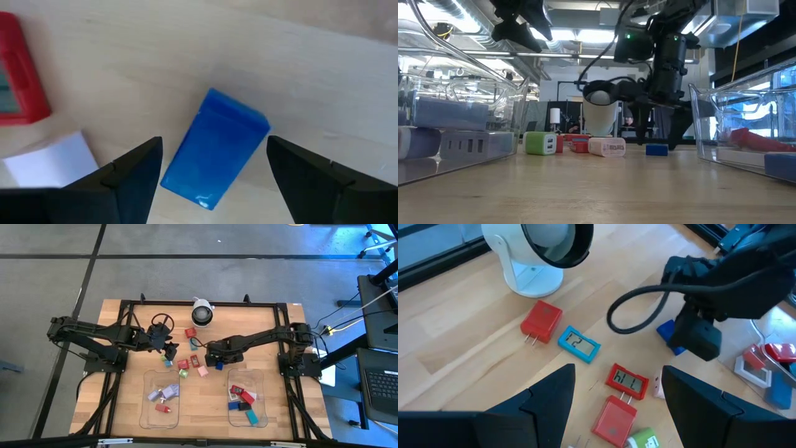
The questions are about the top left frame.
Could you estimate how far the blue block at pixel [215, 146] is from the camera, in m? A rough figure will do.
0.11
